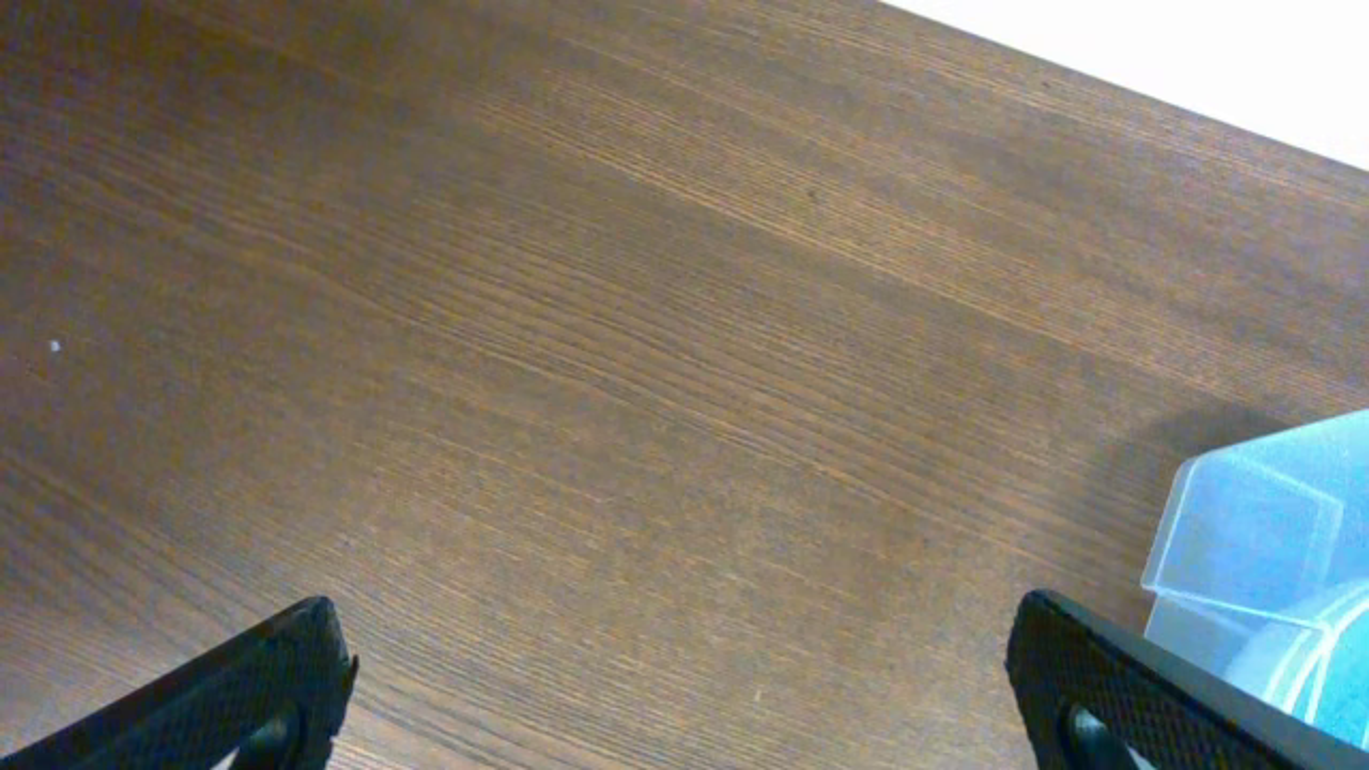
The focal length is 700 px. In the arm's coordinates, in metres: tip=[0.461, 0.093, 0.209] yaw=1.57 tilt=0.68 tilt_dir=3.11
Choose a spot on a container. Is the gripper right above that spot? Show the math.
Container: pixel (1256, 567)
Spot straight below the gripper: (671, 574)
Error right in the picture: about 0.261 m
Error up in the picture: about 0.004 m
Picture right, in the arm's axes = (cos(yaw), sin(yaw)) = (cos(1.57), sin(1.57)) = (0.001, 1.000)
Picture up, in the arm's axes = (-sin(yaw), cos(yaw)) = (-1.000, 0.001)
Move = error right * picture right + error up * picture up = 0.261 * (0.001, 1.000) + 0.004 * (-1.000, 0.001) = (-0.004, 0.261) m
New position = tip + move = (0.461, 0.093) + (-0.004, 0.261) = (0.457, 0.354) m
Length of the move = sqrt((-0.004)^2 + 0.261^2) = 0.261 m
Lined up (within 0.02 m)? 0.261 >= 0.02, so no
